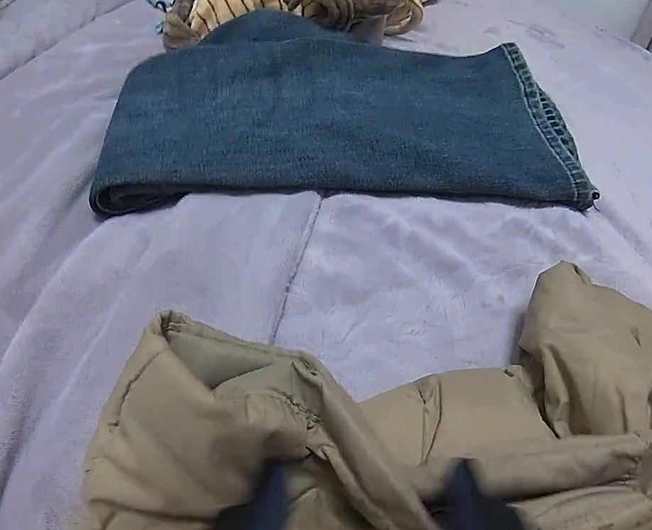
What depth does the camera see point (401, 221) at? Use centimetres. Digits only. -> 31.4
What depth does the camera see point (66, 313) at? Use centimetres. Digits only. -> 23.6
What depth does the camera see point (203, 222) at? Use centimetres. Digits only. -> 29.1
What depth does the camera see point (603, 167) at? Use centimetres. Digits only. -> 41.1
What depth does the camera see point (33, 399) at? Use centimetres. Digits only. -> 19.6
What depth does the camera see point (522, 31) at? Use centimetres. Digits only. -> 71.2
